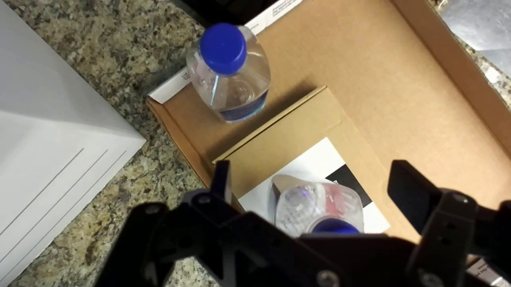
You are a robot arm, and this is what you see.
Where should a text box go to avoid covering the cardboard box seen at [424, 116], left or right? Left.
After flipping this image so left swaps with right, is the cardboard box seen at [424, 116] on the right or left? Left.
